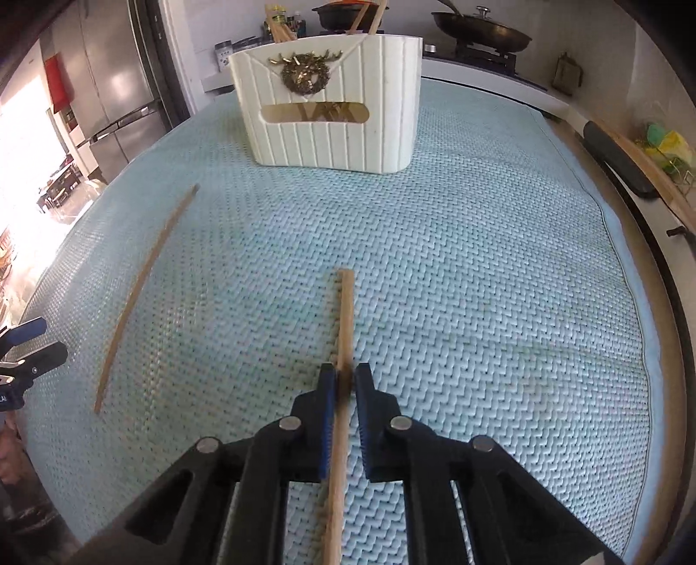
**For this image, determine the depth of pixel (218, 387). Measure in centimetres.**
12.5 centimetres

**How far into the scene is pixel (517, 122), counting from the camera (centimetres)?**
31.4 centimetres

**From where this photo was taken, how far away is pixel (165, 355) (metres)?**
0.134 metres

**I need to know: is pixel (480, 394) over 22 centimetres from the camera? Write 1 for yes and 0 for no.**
0

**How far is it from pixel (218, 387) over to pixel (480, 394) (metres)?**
0.135 metres

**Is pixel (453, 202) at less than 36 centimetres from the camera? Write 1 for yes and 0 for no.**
1

